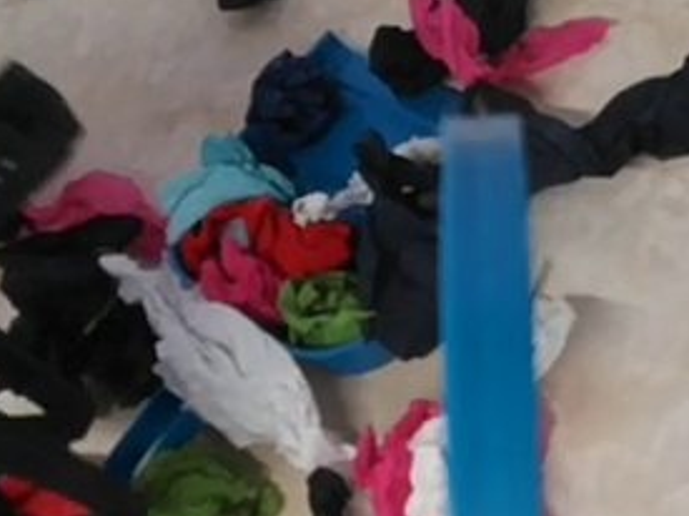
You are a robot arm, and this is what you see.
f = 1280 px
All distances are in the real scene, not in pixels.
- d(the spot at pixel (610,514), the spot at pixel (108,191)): 257 mm
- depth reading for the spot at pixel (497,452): 99 mm
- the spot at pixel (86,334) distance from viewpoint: 489 mm
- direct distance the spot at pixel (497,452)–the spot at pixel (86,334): 406 mm
